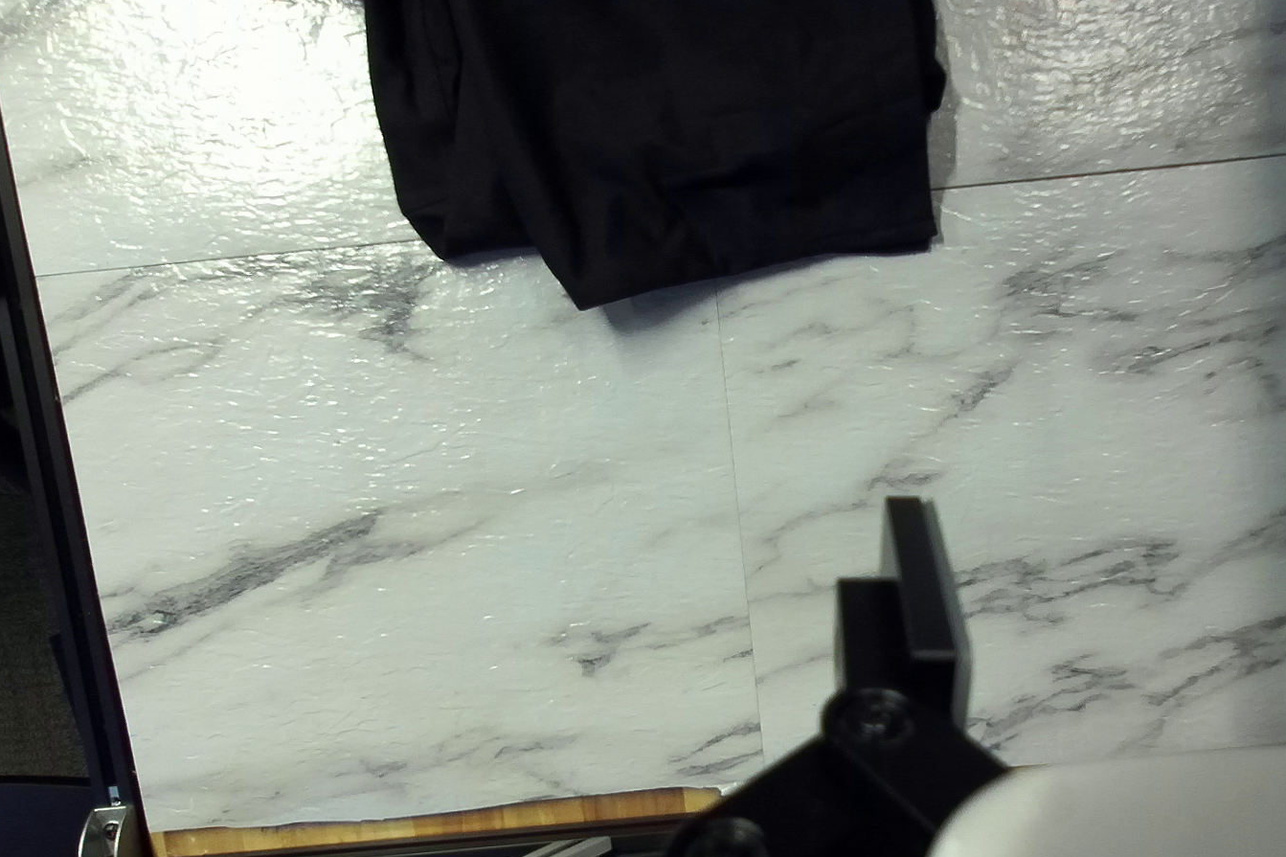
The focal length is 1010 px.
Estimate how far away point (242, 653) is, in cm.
48.4
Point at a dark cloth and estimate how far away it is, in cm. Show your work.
Position in the image: (674, 139)
Edges: (388, 153), (925, 153)
Apparent size = 925 - 388 = 537 px
True size ~ 23.7 cm
Depth = focal length * true size / apparent size = 1010 * 23.7 / 537 = 44.6 cm
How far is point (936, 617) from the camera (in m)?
0.117
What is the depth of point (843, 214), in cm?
44.4
